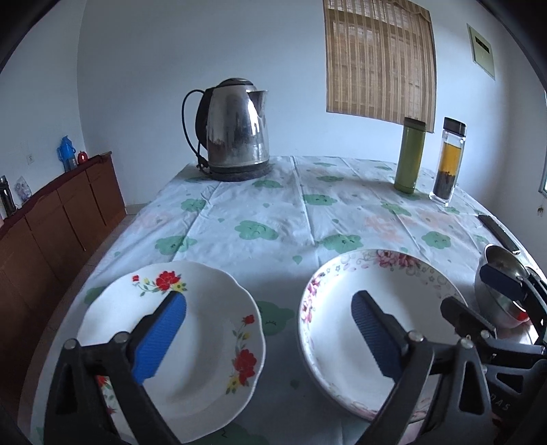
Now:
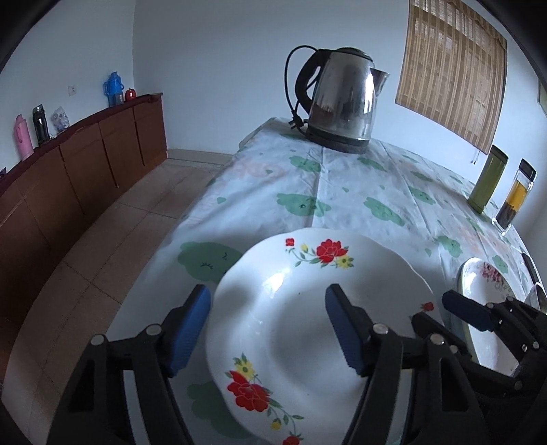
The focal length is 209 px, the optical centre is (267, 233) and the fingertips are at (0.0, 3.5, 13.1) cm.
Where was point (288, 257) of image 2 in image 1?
[135, 290]
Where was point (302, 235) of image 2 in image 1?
[144, 271]
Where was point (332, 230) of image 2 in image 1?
[170, 263]
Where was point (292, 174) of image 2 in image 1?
[176, 218]
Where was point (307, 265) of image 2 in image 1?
[150, 294]
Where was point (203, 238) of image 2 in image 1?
[100, 284]
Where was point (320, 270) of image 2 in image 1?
[160, 296]
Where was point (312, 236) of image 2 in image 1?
[152, 270]
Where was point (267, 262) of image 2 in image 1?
[120, 293]
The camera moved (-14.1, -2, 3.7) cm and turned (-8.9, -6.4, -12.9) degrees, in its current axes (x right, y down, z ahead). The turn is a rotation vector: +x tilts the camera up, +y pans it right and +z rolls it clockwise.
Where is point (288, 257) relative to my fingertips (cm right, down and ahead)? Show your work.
Same point in image 1: (135, 290)
Lens distortion: too large to triangulate
Depth by eye: about 16.4 cm
Right of the camera = (x - centre x) * depth / focal length = (288 - 267) * 16.4 / 209 = 1.6 cm
Down from the camera = (y - centre y) * depth / focal length = (257 - 233) * 16.4 / 209 = 1.9 cm
Offset = (right, down, depth) - fingertips = (1.6, 1.9, 16.4) - (0.0, 3.5, 13.1) = (1.6, -1.6, 3.3) cm
Is that point where the fingertips would close? no
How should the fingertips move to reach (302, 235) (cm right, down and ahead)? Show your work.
Same point in image 1: (144, 271)
Lens distortion: too large to triangulate
Depth by eye: about 17.3 cm
Right of the camera = (x - centre x) * depth / focal length = (302 - 267) * 17.3 / 209 = 2.9 cm
Down from the camera = (y - centre y) * depth / focal length = (235 - 233) * 17.3 / 209 = 0.2 cm
Offset = (right, down, depth) - fingertips = (2.9, 0.2, 17.3) - (0.0, 3.5, 13.1) = (2.9, -3.3, 4.2) cm
Is that point where the fingertips would close? no
